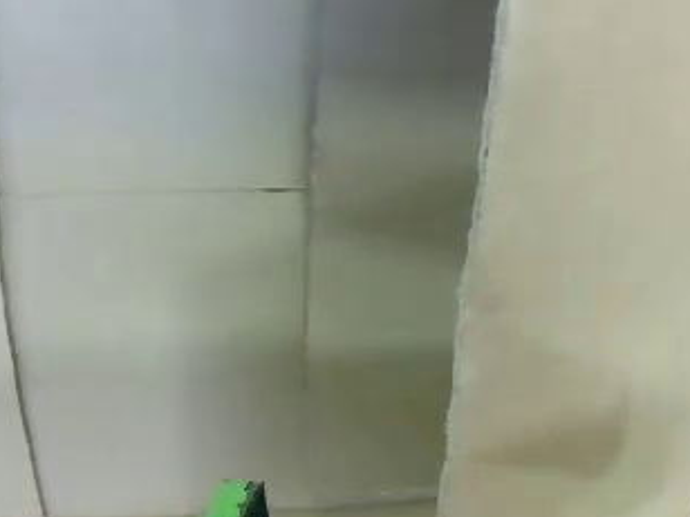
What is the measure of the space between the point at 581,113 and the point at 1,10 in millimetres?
180

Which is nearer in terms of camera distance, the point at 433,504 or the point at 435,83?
the point at 435,83

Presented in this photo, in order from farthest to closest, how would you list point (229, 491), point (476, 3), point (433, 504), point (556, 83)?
1. point (433, 504)
2. point (476, 3)
3. point (229, 491)
4. point (556, 83)

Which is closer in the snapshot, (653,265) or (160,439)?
(653,265)

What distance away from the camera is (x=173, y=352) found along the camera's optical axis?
0.861ft

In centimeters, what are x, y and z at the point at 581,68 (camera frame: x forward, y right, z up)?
(11.0, 3.3, 2.7)

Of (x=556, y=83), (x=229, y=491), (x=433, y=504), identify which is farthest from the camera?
(x=433, y=504)

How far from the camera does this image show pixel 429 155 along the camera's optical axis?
0.25 meters

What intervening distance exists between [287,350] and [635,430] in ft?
0.47

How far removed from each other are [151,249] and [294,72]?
0.230 ft

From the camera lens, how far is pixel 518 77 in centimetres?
10.6

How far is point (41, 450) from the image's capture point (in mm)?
270

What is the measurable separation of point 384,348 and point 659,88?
168mm

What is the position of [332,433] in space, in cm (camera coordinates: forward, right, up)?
(28.1, -0.5, -6.1)

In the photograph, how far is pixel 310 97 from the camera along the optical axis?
240 millimetres

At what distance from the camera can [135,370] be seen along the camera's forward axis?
10.35 inches

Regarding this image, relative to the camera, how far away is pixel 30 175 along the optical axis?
23.6cm

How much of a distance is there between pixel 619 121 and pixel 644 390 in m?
0.06

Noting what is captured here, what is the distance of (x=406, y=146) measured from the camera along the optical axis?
0.814ft

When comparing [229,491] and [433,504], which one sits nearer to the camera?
[229,491]

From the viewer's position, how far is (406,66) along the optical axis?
0.24 meters

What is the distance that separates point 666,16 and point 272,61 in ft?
0.46

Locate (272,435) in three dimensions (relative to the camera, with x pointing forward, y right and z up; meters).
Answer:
(0.279, -0.026, -0.062)
